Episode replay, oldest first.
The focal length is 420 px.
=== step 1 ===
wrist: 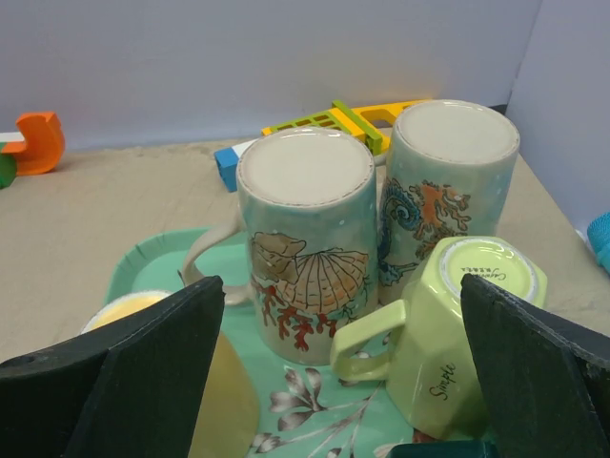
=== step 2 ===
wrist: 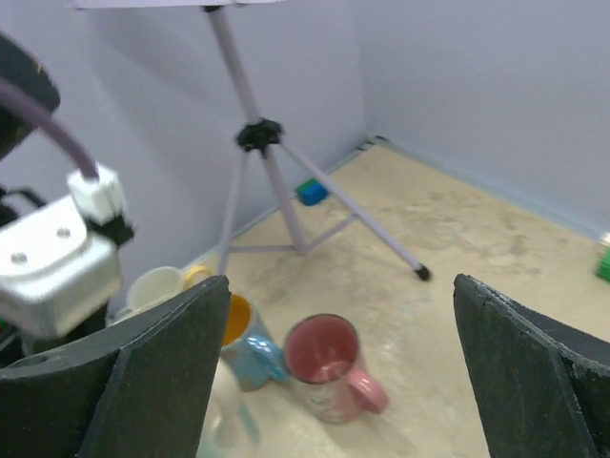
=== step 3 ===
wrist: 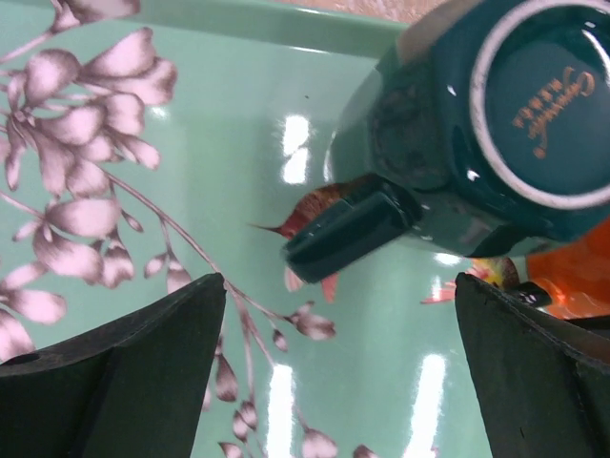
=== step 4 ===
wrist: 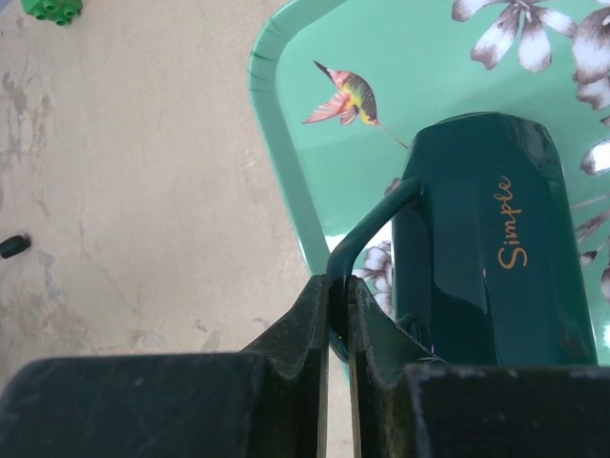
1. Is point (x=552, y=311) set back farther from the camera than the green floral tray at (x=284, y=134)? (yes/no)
no
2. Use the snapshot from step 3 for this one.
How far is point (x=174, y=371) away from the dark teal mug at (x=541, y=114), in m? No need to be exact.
It comes to 0.11 meters.
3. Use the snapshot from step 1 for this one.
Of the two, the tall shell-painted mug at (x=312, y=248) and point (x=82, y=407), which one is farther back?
The tall shell-painted mug at (x=312, y=248) lies farther out.
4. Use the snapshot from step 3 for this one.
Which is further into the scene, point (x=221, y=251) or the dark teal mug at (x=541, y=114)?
The farther one is point (x=221, y=251).
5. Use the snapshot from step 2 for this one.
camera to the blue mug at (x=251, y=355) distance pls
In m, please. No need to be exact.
0.51 meters from the camera.
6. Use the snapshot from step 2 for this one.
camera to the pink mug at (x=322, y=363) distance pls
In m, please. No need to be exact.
It's 0.54 meters away.
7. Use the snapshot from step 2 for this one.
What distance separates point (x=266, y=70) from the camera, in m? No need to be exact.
0.75 meters or so.
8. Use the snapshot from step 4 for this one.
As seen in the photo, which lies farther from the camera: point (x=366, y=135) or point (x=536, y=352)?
Point (x=366, y=135) is deeper.
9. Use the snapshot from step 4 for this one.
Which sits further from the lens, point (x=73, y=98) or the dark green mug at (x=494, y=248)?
That would be point (x=73, y=98).
